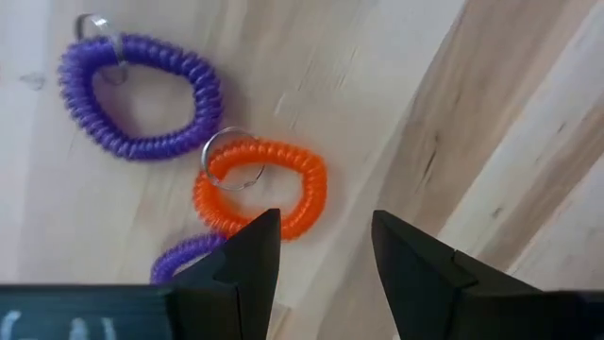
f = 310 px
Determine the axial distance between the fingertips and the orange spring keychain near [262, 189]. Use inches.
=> 1.0in along the approach axis.
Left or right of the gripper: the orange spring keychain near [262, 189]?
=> Pretty sure it's left.
